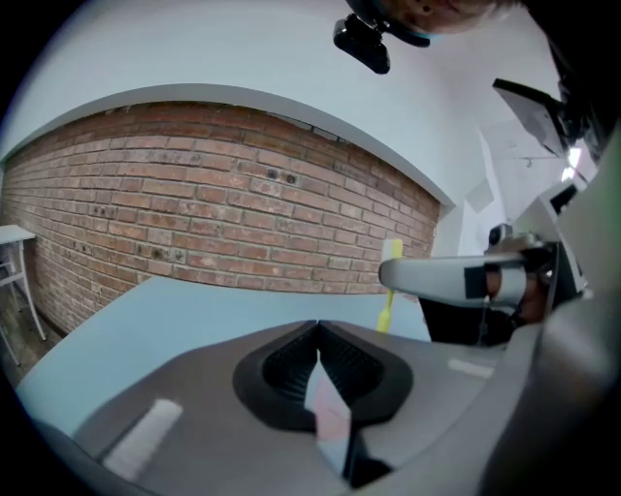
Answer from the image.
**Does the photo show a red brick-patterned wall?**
yes

